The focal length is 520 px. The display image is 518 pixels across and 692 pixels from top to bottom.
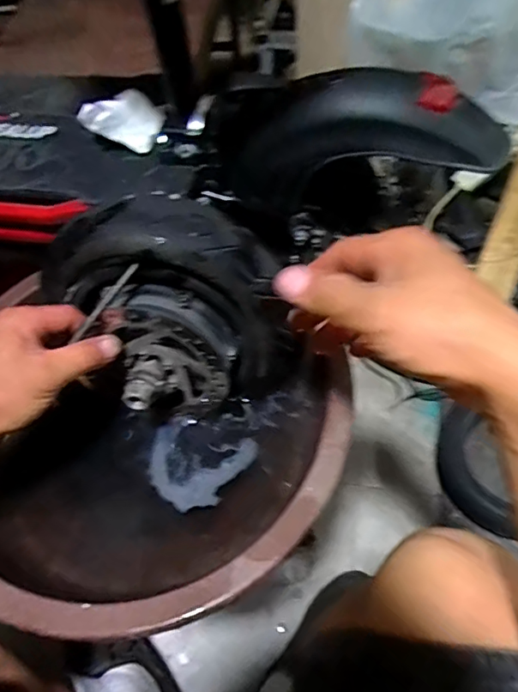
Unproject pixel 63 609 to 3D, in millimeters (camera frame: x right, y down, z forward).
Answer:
(-135, 182, 358)

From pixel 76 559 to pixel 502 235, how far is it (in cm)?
82.3

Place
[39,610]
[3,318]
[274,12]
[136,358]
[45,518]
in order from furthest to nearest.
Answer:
[274,12] > [45,518] > [136,358] > [3,318] > [39,610]

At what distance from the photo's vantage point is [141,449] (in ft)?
1.61

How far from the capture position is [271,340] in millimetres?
453

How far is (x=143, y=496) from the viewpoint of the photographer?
0.48 meters

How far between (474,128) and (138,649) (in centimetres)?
71.5

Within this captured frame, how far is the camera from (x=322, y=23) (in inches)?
39.45

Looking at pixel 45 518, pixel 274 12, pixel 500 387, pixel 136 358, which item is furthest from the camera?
pixel 274 12

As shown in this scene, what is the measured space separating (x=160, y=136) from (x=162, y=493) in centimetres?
37.2

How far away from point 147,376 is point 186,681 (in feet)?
1.68

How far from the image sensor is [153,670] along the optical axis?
0.66 metres

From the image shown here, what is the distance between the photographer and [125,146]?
0.56 metres

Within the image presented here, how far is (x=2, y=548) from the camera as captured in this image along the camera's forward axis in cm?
42.3

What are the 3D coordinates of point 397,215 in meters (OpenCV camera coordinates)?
(0.291, -0.273, 1.088)

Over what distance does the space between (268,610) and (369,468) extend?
0.26m

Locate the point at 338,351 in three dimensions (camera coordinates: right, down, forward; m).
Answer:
(0.072, 0.005, 0.467)

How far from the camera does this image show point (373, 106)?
0.47 m

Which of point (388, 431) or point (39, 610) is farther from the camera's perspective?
point (388, 431)

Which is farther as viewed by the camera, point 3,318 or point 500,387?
point 3,318

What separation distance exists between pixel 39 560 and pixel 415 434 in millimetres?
620

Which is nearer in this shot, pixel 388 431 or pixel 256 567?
pixel 256 567

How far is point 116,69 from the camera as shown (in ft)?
2.94
